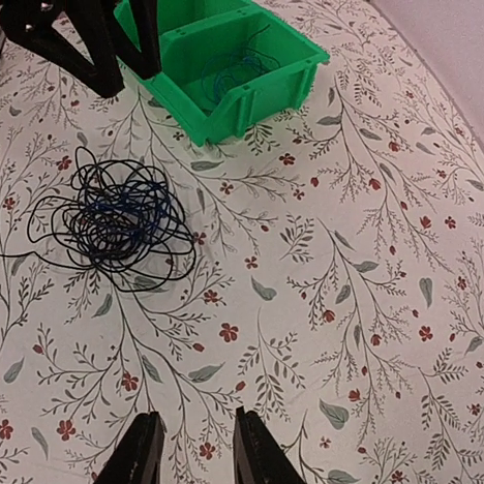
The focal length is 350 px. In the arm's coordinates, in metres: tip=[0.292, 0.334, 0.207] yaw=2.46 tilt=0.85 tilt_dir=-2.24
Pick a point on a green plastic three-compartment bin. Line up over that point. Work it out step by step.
Green plastic three-compartment bin: pixel (200, 30)
Going straight down, the gripper lands at: (197, 404)
Offset right in the picture: about 0.013 m
Offset up in the picture: about 0.379 m
Picture right, in the arm's axes = (cos(yaw), sin(yaw)) = (cos(2.46), sin(2.46)) = (-0.777, 0.630)
Picture up, in the arm's axes = (-sin(yaw), cos(yaw)) = (-0.630, -0.777)
Move = offset right * picture right + offset up * picture up = 0.013 * (-0.777, 0.630) + 0.379 * (-0.630, -0.777) = (-0.249, -0.286) m
New position = tip + move = (0.292, 0.334) + (-0.249, -0.286) = (0.043, 0.048) m
Distance to move = sqrt((-0.249)^2 + (-0.286)^2) = 0.379 m
Lined up before moving (within 0.02 m)? 0.379 >= 0.02, so no
